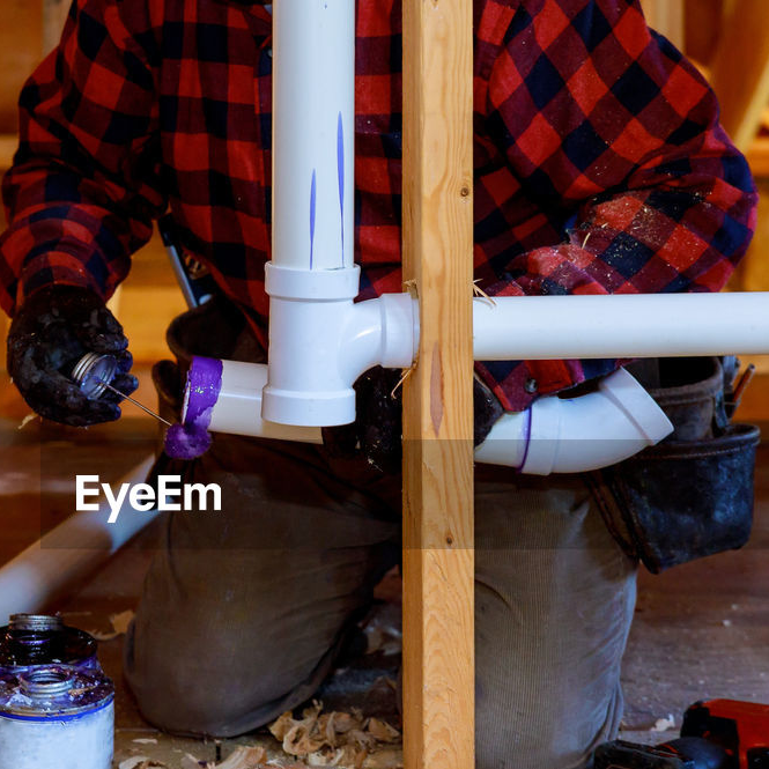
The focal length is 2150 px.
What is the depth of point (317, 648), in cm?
178.5
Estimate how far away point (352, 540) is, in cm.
179.0
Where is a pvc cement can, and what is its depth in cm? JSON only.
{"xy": [45, 744], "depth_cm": 140.8}
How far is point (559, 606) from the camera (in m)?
1.68
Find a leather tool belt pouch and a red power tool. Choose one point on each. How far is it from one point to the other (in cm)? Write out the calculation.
Leather tool belt pouch: at (684, 471), depth ≈ 164.9 cm
Red power tool: at (748, 755), depth ≈ 157.4 cm
Offset in the image plane ≈ 21.2 cm
Depth offset = 164.9 - 157.4 = 7.5 cm
Distance = sqrt(offset in the image plane^2 + depth offset^2) = sqrt(21.2^2 + 7.5^2) = 22.5 cm
